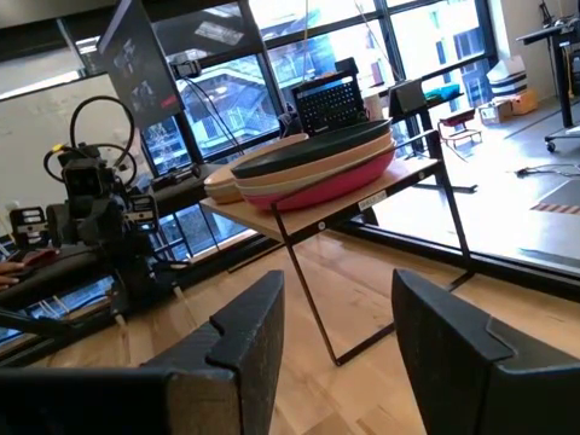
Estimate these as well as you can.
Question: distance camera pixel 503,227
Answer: About 1.930 metres from the camera.

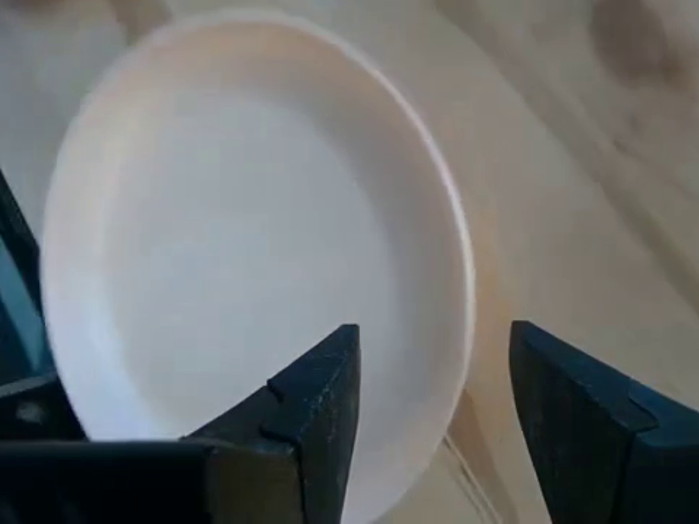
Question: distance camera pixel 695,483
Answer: About 0.047 metres from the camera.

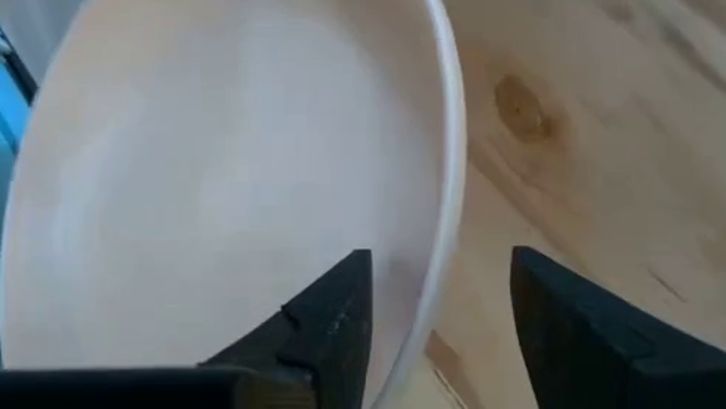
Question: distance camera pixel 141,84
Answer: About 0.185 metres from the camera.

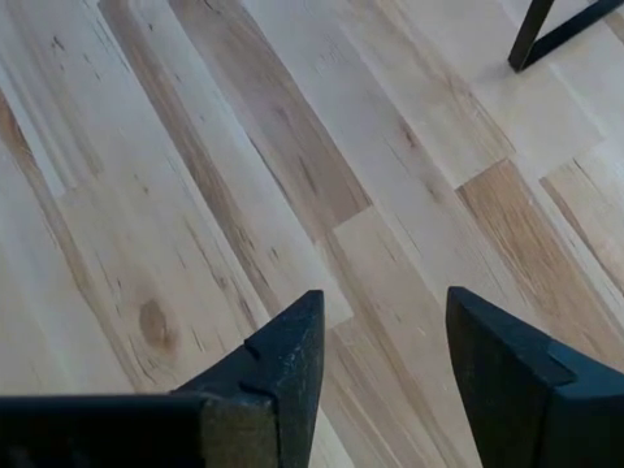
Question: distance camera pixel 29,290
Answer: About 0.287 metres from the camera.

